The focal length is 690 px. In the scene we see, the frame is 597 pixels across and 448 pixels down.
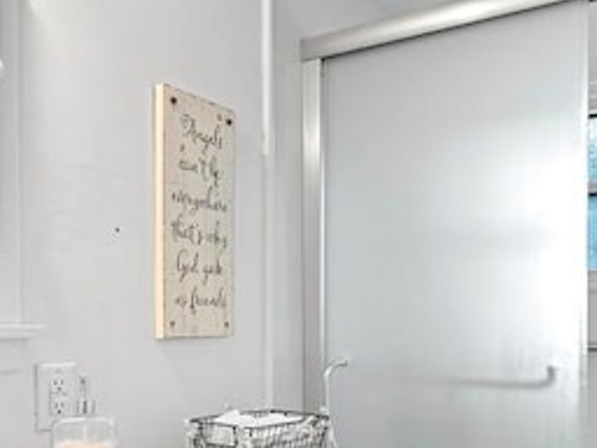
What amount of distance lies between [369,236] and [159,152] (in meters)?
0.64

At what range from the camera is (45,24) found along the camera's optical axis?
1.51 m

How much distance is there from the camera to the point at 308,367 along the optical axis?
2059 mm

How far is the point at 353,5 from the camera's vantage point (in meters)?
2.55

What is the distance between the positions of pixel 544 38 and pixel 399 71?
1.39 ft

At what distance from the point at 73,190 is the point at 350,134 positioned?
873 millimetres

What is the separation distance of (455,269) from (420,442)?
489 mm

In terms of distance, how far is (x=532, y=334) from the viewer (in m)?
1.66

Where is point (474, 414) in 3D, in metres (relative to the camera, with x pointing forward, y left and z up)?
(1.74, -0.47, -0.50)

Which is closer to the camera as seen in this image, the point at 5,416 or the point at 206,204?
the point at 5,416

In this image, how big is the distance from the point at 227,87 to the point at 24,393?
0.96 meters

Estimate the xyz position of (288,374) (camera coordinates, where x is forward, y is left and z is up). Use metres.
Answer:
(2.04, 0.03, -0.45)

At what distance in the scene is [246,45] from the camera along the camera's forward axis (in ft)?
6.68

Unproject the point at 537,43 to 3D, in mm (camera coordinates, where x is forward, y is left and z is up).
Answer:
(1755, -602, 443)

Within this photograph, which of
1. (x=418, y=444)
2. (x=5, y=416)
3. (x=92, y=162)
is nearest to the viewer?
(x=5, y=416)

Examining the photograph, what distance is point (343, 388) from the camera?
200cm

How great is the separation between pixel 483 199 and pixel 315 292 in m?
0.59

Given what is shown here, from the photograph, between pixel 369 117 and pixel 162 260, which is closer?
pixel 162 260

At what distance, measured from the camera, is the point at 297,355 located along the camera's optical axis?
6.82 ft

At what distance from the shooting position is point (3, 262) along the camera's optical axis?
1.34m

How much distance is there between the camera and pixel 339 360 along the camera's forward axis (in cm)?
203

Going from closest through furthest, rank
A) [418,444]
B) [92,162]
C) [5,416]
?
[5,416] < [92,162] < [418,444]
